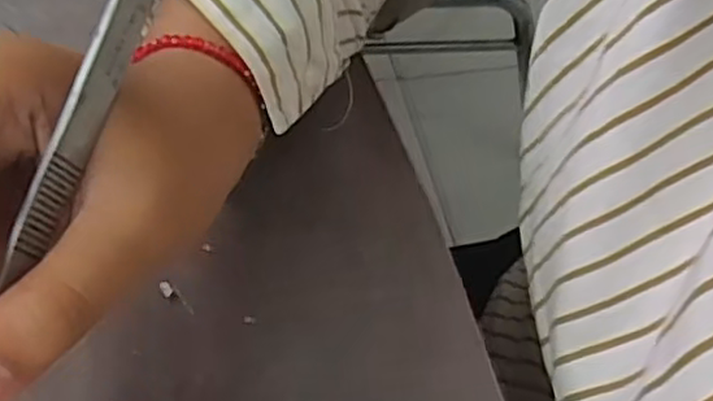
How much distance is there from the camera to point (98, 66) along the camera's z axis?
0.16 metres

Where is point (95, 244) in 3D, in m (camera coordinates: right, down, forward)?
(-0.054, 0.009, 0.153)

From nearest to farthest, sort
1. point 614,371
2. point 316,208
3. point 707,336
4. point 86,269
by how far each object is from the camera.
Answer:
point 86,269
point 707,336
point 614,371
point 316,208

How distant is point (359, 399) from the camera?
0.25m

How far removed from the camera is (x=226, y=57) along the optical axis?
8.59 inches

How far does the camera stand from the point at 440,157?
1.34m

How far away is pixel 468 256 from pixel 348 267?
15.42 inches

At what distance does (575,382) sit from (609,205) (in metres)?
0.06

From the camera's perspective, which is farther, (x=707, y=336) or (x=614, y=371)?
(x=614, y=371)

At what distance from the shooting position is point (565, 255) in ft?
0.84

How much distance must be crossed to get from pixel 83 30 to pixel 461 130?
1.07m

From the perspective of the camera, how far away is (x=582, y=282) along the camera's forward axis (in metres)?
0.25

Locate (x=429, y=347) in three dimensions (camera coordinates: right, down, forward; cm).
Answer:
(2.3, 4.8, 26.5)

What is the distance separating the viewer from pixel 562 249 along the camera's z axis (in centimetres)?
25.9

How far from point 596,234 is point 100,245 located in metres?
0.15

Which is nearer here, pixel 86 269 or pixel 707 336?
pixel 86 269

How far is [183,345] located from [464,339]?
0.310 ft

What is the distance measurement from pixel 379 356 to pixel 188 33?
0.12 m

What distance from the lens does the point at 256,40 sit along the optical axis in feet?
0.73

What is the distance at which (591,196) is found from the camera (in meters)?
0.24

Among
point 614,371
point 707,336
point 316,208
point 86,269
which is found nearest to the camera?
point 86,269

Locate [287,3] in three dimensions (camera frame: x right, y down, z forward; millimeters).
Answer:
(-22, -61, 234)
